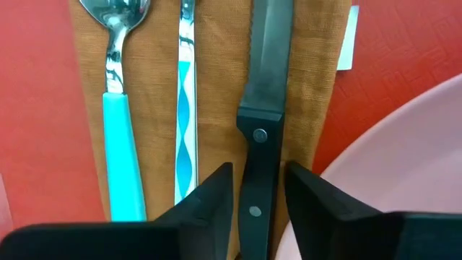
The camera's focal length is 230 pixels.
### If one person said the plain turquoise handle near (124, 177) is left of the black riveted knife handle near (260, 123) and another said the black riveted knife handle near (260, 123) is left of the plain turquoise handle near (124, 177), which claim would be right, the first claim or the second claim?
the first claim

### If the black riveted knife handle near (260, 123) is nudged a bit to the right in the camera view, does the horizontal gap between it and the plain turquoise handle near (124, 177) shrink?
no

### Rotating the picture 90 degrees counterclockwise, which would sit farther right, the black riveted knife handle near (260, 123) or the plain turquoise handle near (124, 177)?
the plain turquoise handle

